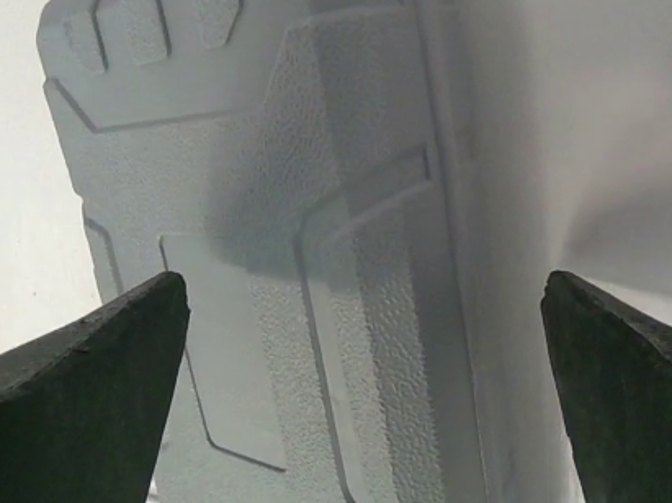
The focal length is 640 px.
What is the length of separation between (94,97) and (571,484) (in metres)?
0.167

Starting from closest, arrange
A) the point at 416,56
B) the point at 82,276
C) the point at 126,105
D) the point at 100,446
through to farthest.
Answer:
1. the point at 100,446
2. the point at 416,56
3. the point at 126,105
4. the point at 82,276

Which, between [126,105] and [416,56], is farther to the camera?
[126,105]

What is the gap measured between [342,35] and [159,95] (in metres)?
0.055

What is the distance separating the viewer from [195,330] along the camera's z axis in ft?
0.578

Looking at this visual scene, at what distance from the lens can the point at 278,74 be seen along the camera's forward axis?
0.418 feet

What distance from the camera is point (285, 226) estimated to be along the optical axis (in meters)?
0.140

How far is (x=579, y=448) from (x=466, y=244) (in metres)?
0.049

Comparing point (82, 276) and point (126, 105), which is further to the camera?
point (82, 276)

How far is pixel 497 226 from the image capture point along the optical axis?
16.3cm

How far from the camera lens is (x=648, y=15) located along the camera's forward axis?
0.126 meters

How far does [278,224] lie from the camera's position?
0.141 m

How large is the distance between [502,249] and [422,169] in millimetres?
45

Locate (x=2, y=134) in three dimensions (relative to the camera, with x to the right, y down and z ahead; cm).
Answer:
(-16.0, -5.6, 31.1)

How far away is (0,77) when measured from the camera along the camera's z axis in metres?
0.295

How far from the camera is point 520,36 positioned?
0.144 m

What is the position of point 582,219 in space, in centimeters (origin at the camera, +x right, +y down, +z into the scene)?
(5.9, -0.8, 14.9)

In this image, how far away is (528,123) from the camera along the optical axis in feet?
0.490

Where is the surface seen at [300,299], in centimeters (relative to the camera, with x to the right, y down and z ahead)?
(-0.8, 1.1, 14.5)

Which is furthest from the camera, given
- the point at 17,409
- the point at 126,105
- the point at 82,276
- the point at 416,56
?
the point at 82,276

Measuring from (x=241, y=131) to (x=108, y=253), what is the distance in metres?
0.074

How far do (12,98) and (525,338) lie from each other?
25.3 centimetres
